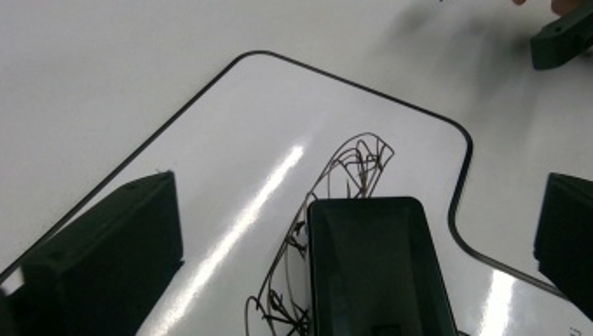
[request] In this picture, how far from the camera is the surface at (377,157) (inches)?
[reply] About 8.2 inches
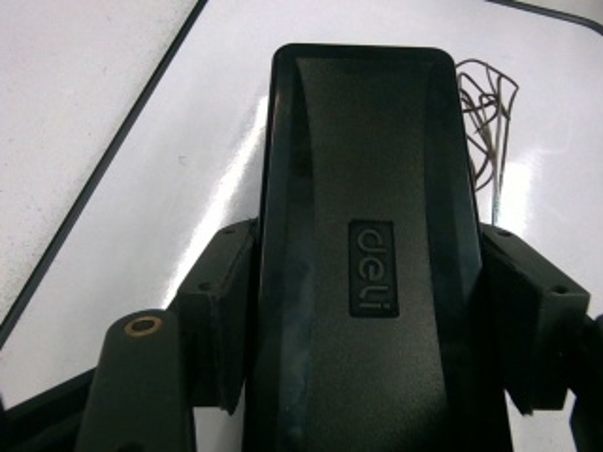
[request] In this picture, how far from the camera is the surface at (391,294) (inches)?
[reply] About 3.0 inches
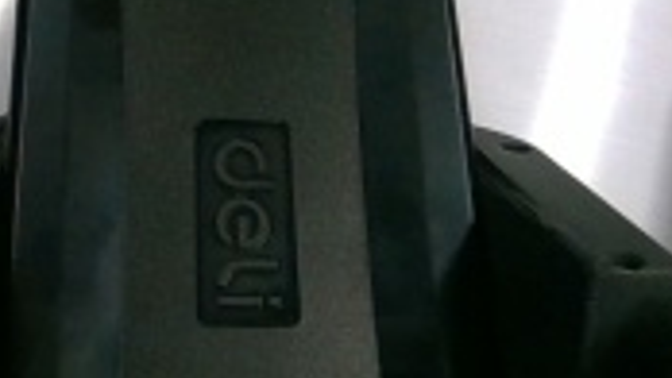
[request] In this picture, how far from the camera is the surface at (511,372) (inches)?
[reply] About 3.1 inches
